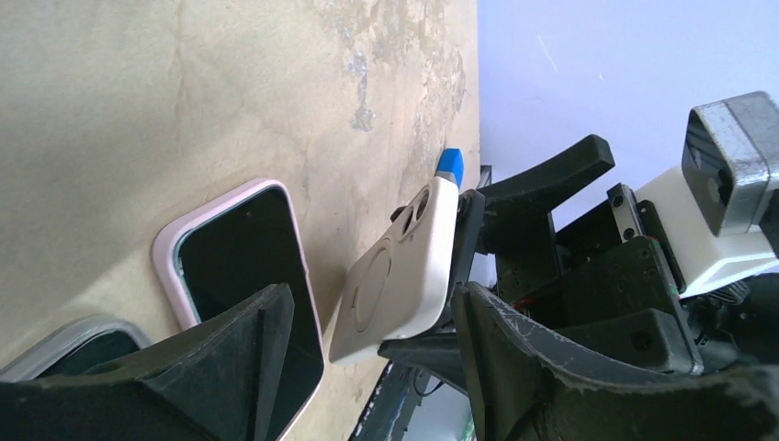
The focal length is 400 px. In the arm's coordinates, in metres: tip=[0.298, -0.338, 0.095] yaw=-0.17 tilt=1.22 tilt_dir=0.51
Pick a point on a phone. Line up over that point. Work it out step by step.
Phone: at (228, 248)
Going straight down, the gripper lands at: (224, 263)
Error right in the image ≈ 0.003 m
Error up in the image ≈ 0.006 m
Image right, in the arm's axes = (cos(yaw), sin(yaw)) = (cos(-0.17), sin(-0.17)) = (0.986, -0.169)
Image up, in the arm's axes = (-sin(yaw), cos(yaw)) = (0.169, 0.986)
Move = error right × image right + error up × image up = 0.003 × (0.986, -0.169) + 0.006 × (0.169, 0.986) = (0.004, 0.005) m
New position = tip + move = (0.298, -0.338) + (0.004, 0.005) = (0.302, -0.333) m
Distance to move = √(0.004² + 0.005²) = 0.006 m
Lined up to begin with (within 0.02 m)? 0.006 < 0.02, so yes
